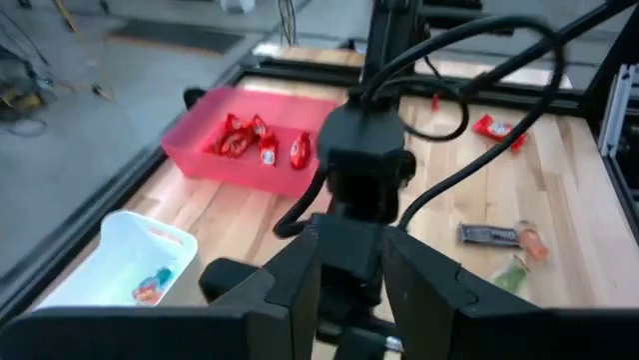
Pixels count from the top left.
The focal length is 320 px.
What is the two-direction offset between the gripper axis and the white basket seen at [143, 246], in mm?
Move the gripper 241 millimetres left and 162 millimetres down.
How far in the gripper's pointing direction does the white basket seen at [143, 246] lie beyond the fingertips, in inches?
10.3 inches from the fingertips.
